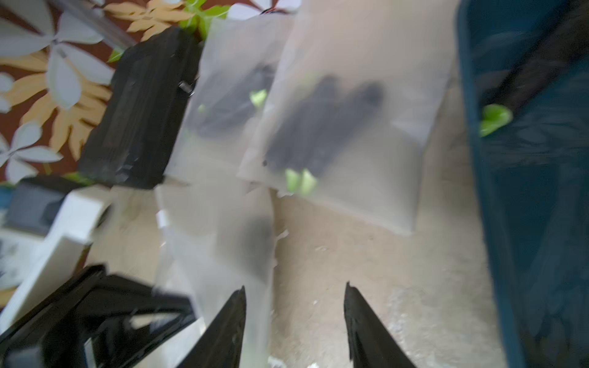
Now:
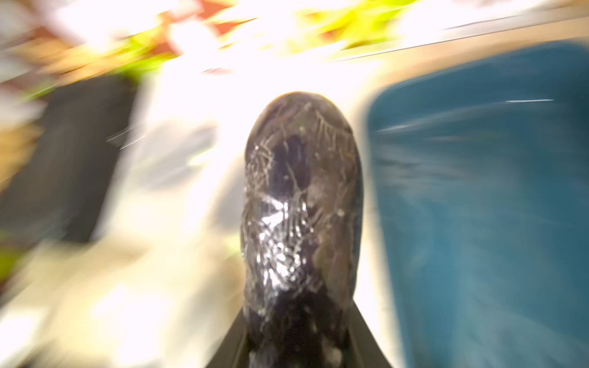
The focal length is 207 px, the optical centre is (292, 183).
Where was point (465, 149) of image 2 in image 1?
out of view
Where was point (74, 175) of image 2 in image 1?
[139, 122]
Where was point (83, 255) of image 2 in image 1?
[146, 199]
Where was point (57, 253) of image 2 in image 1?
[127, 198]
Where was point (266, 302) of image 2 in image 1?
moved
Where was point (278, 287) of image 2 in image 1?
moved
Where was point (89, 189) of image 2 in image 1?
[151, 136]
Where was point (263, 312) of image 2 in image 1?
moved
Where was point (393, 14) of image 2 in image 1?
out of view
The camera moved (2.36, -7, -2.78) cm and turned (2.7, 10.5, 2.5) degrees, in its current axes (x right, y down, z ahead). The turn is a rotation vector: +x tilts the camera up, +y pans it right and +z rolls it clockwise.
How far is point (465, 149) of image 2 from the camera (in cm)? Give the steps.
Match in image 1: out of view, so can't triangulate
Depth by eye ≈ 27.2 cm
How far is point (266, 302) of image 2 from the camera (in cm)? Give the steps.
Match in image 1: it moved, so can't triangulate
Depth by eye ≈ 6.0 cm
